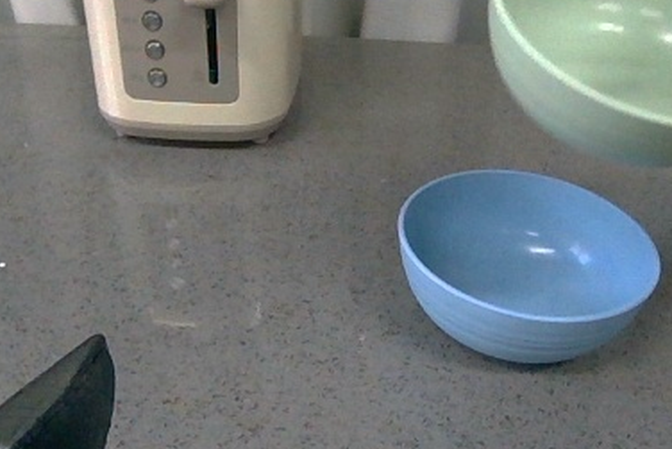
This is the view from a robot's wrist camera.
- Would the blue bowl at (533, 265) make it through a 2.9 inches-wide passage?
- Nope
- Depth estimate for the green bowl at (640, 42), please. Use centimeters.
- Approx. 37.5 centimeters
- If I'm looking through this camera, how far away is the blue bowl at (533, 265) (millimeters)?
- Approx. 415 millimeters
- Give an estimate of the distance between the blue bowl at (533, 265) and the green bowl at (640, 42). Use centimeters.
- Approx. 13.5 centimeters
